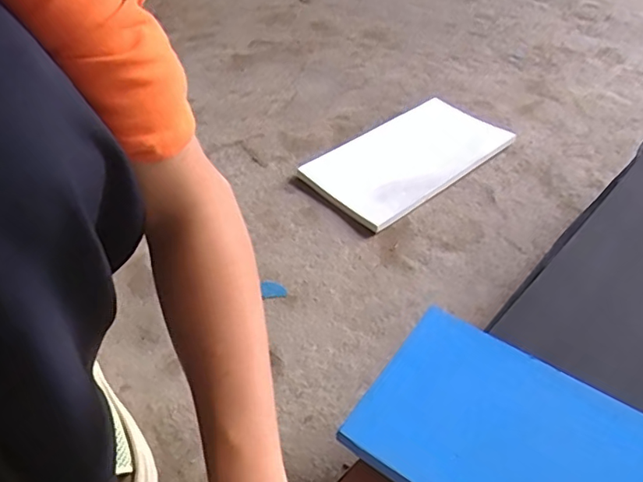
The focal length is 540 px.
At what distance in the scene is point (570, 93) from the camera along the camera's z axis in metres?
0.899

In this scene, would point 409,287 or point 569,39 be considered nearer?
point 409,287

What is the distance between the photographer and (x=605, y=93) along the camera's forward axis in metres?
0.893

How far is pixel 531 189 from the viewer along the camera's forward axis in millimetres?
716

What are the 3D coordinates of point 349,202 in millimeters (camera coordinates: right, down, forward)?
(37, -50, 698)

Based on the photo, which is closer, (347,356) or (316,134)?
(347,356)

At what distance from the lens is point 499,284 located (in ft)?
1.977

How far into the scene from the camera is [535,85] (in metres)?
0.926

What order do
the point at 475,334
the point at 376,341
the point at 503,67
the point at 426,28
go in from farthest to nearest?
the point at 426,28
the point at 503,67
the point at 376,341
the point at 475,334

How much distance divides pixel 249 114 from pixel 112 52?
628 mm

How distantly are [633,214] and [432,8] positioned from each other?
0.765 meters

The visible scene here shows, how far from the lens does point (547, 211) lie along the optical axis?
686 millimetres

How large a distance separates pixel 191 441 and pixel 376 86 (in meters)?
0.652

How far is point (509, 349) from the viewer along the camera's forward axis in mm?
429

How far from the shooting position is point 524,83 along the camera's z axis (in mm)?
931

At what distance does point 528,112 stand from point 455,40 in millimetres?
275

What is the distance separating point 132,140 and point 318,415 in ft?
1.046

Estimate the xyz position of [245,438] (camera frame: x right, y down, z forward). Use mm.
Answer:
(-42, 110, 294)

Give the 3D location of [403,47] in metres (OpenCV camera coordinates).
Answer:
(0.155, -0.365, 1.029)

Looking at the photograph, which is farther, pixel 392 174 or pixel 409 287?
pixel 392 174

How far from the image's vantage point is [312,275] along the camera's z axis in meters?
0.614

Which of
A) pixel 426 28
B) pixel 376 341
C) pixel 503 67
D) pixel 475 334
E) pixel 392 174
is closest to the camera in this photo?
pixel 475 334

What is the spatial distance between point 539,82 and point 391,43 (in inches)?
11.25
